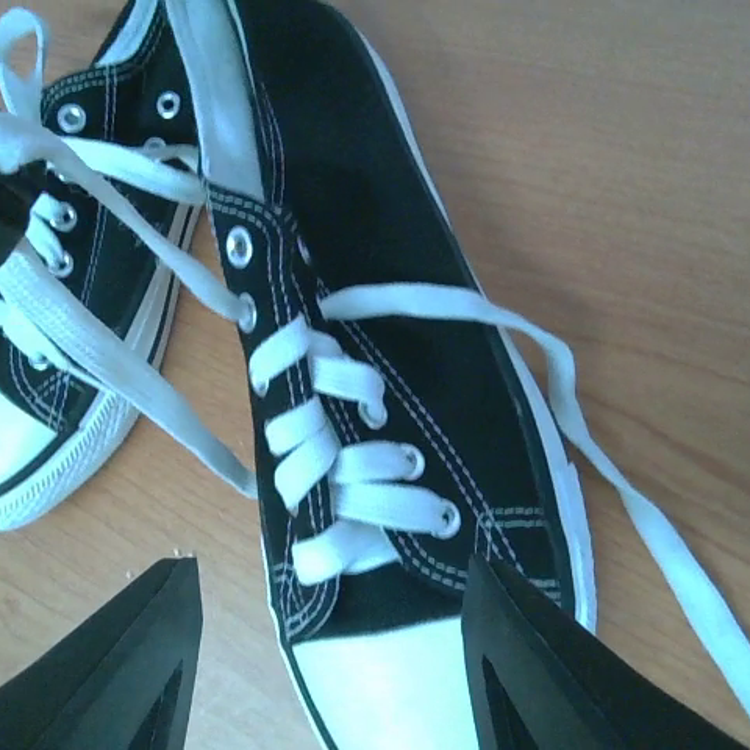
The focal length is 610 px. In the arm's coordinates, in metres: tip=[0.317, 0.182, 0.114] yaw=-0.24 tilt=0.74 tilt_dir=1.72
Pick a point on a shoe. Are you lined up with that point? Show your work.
Shoe: at (16, 433)
Spot straight below the gripper: (414, 563)
Gap right in the image ≈ -0.137 m
Gap up in the image ≈ 0.038 m
Image right, in the arm's axes = (cos(yaw), sin(yaw)) = (cos(-0.24), sin(-0.24)) = (0.971, -0.238)
Image up, in the arm's axes = (-sin(yaw), cos(yaw)) = (0.238, 0.971)
Move = gap right × image right + gap up × image up = -0.137 × (0.971, -0.238) + 0.038 × (0.238, 0.971) = (-0.124, 0.070) m
Goal = tip + move = (0.317, 0.182) + (-0.124, 0.070) = (0.193, 0.252) m
Length of the move = √((-0.124)² + 0.070²) = 0.142 m
Lined up (within 0.02 m)? 0.142 ≥ 0.02, so no
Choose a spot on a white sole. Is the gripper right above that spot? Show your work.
White sole: at (110, 417)
Spot straight below the gripper: (414, 563)
Gap right in the image ≈ -0.114 m
Gap up in the image ≈ 0.045 m
Image right, in the arm's axes = (cos(yaw), sin(yaw)) = (cos(-0.24), sin(-0.24)) = (0.971, -0.238)
Image up, in the arm's axes = (-sin(yaw), cos(yaw)) = (0.238, 0.971)
Move = gap right × image right + gap up × image up = -0.114 × (0.971, -0.238) + 0.045 × (0.238, 0.971) = (-0.100, 0.071) m
Goal = tip + move = (0.317, 0.182) + (-0.100, 0.071) = (0.217, 0.253) m
Length of the move = √((-0.100)² + 0.071²) = 0.123 m
Lined up (within 0.02 m)? 0.123 ≥ 0.02, so no
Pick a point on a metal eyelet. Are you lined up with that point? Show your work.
Metal eyelet: at (238, 241)
Spot straight below the gripper: (414, 563)
Gap right in the image ≈ -0.038 m
Gap up in the image ≈ 0.079 m
Image right, in the arm's axes = (cos(yaw), sin(yaw)) = (cos(-0.24), sin(-0.24)) = (0.971, -0.238)
Image up, in the arm's axes = (-sin(yaw), cos(yaw)) = (0.238, 0.971)
Move = gap right × image right + gap up × image up = -0.038 × (0.971, -0.238) + 0.079 × (0.238, 0.971) = (-0.018, 0.086) m
Goal = tip + move = (0.317, 0.182) + (-0.018, 0.086) = (0.299, 0.268) m
Length of the move = √((-0.018)² + 0.086²) = 0.088 m
Lined up (within 0.02 m)? 0.088 ≥ 0.02, so no
